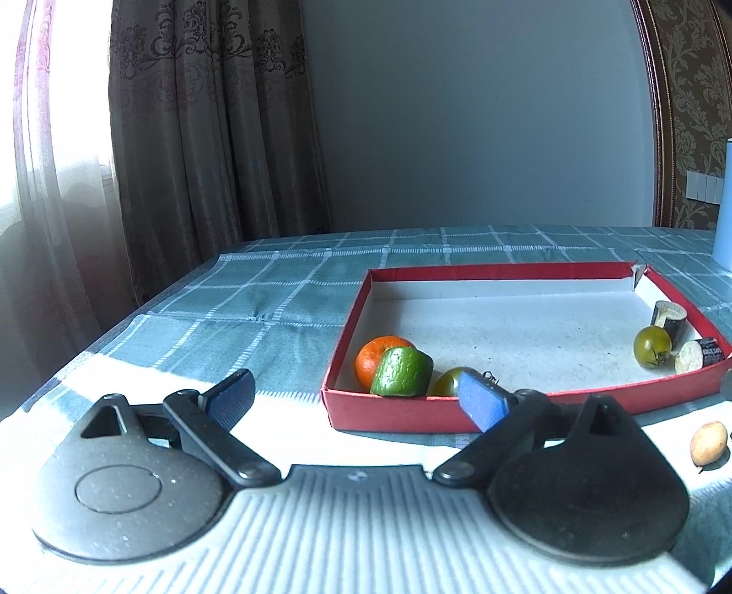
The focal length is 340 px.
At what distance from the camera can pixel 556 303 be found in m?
0.302

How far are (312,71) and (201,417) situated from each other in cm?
139.8

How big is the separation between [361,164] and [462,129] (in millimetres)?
403

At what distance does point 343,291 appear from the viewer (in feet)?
1.300

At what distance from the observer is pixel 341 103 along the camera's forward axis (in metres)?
1.163

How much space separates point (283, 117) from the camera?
3.537ft

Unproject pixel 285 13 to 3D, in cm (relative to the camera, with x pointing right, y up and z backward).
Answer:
(-28.2, 108.4, -98.5)

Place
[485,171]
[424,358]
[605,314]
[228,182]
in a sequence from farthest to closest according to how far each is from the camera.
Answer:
1. [485,171]
2. [228,182]
3. [605,314]
4. [424,358]

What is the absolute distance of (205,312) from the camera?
0.376 metres

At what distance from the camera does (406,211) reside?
1.249m

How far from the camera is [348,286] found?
407 millimetres

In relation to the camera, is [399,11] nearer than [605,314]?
No

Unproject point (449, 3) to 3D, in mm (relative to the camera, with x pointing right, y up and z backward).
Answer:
(324, 1011, -851)

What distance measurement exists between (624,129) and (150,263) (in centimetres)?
146.3

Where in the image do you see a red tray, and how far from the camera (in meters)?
[411, 414], 0.180 meters

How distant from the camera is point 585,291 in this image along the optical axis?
1.018ft

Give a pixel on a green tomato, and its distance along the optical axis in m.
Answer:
(446, 383), 0.185 m

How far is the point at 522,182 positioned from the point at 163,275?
114.2 centimetres

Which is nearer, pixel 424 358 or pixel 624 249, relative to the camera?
pixel 424 358
